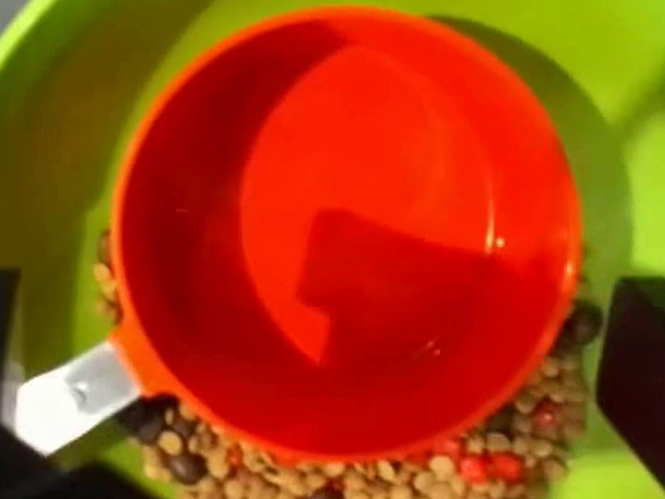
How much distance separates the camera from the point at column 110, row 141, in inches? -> 9.5
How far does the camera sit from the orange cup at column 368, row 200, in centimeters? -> 26.4
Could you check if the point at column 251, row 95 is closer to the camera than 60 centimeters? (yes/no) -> Yes
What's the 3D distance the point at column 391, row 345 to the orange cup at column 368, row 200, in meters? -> 0.036
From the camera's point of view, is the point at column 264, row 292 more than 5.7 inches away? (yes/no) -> Yes
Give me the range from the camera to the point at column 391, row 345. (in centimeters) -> 27.0
